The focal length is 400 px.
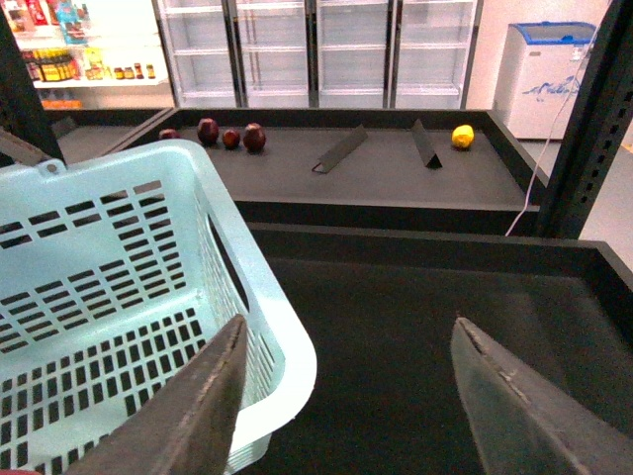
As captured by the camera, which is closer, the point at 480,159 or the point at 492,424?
the point at 492,424

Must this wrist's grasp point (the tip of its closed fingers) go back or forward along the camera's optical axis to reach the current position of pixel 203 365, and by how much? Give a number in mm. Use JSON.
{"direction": "back", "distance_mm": 22}

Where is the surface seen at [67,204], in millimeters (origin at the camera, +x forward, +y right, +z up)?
(369, -235, 36)

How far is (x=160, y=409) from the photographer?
0.068 m

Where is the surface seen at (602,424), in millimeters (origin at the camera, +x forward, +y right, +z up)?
(66, 49, -31)

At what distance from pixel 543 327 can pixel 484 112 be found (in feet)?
3.198

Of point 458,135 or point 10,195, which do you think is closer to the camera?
point 10,195

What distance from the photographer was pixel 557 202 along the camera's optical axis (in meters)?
0.757

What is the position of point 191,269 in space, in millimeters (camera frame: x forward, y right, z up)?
(472, -150, -33)

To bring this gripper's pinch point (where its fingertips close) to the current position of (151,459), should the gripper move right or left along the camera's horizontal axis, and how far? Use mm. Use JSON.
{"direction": "left", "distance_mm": 32}

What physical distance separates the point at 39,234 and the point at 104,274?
0.237 feet

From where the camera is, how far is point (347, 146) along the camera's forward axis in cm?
129.7

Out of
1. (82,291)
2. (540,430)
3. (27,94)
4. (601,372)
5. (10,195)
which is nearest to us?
(540,430)

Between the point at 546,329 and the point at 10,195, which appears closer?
the point at 10,195

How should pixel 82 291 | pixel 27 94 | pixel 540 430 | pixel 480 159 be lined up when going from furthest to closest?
pixel 480 159
pixel 27 94
pixel 82 291
pixel 540 430

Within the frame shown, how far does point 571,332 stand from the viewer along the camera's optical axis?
2.121 ft

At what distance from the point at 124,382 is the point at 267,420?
0.972 ft

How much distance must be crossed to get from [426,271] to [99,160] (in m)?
0.608

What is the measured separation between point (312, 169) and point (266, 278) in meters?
0.934

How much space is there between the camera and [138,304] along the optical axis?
18.31 inches

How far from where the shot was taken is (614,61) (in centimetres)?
60.9

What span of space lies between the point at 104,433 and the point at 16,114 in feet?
2.269

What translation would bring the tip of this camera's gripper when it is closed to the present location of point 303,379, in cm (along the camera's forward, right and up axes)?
(11.4, -1.5, -5.2)

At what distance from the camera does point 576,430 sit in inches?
2.49

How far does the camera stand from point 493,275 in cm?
77.1

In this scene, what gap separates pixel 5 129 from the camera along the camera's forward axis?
2.529 ft

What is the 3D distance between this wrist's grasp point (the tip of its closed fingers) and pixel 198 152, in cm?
33.6
